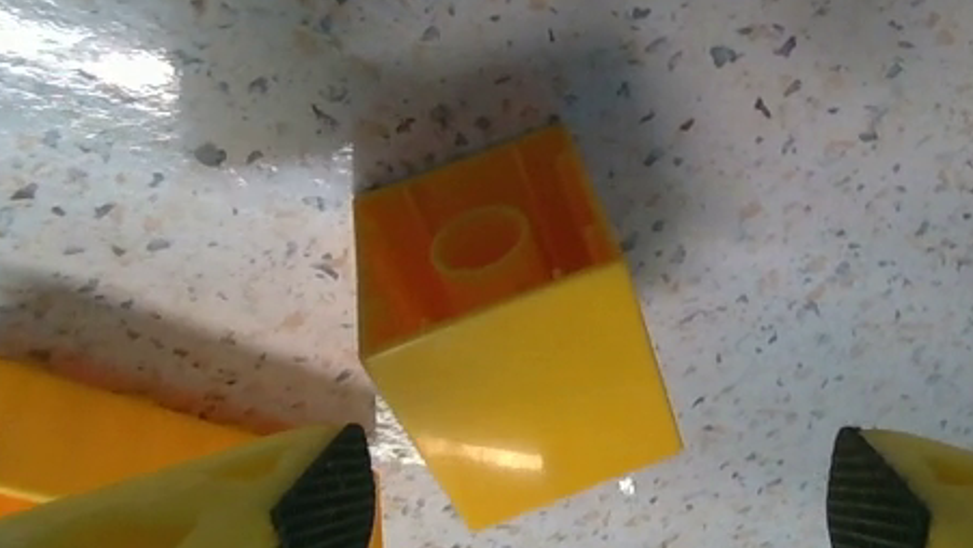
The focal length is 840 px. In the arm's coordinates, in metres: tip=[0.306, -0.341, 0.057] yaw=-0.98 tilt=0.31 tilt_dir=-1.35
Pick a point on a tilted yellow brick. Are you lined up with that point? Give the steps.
Tilted yellow brick: at (512, 335)
Where the gripper would land: (571, 386)
Gap right in the image ~ -0.006 m
Gap up in the image ~ 0.010 m
Image right, in the arm's axes = (cos(yaw), sin(yaw)) = (cos(-0.98), sin(-0.98)) = (0.557, -0.830)
Image up, in the arm's axes = (-sin(yaw), cos(yaw)) = (0.830, 0.557)
Move = gap right * image right + gap up * image up = -0.006 * (0.557, -0.830) + 0.010 * (0.830, 0.557) = (0.005, 0.011) m
Goal = tip + move = (0.306, -0.341) + (0.005, 0.011) = (0.311, -0.330) m
Distance to move = sqrt(0.005**2 + 0.011**2) = 0.012 m
Lined up (within 0.02 m)? 0.012 < 0.02, so yes
